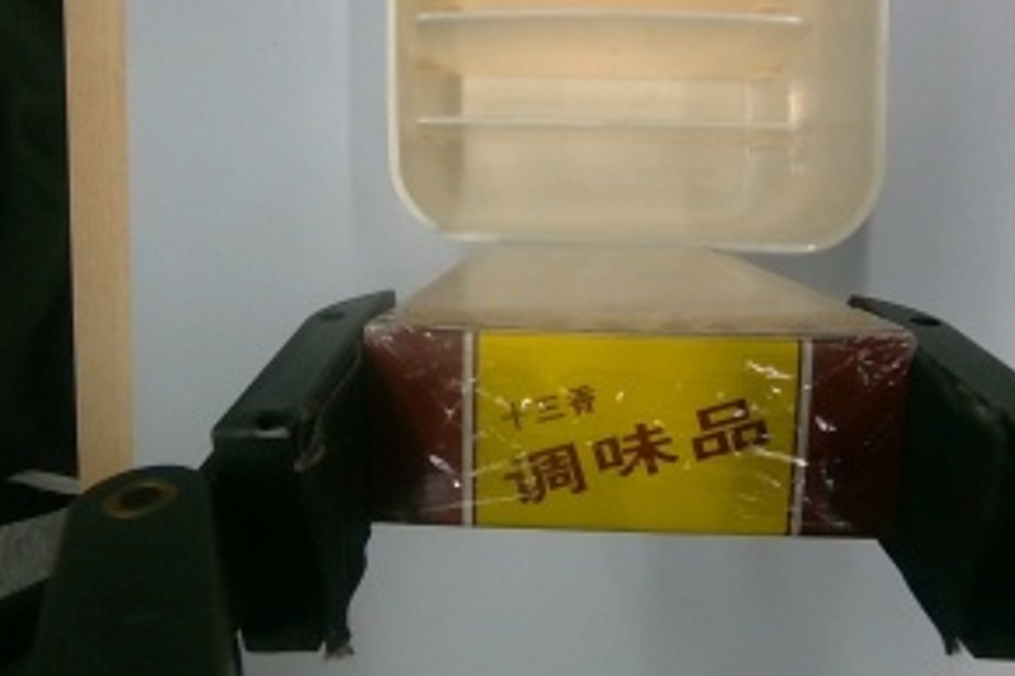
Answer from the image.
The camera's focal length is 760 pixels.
> Please, the length of the yellow label, in mm? Digits only.
35
> Judging by the image, how wide do you think the yellow label is, in mm? Digits only.
21
> how far between the yellow label at (638, 429) and the cream plastic tray at (642, 33)
(in mm) Digits only.
197
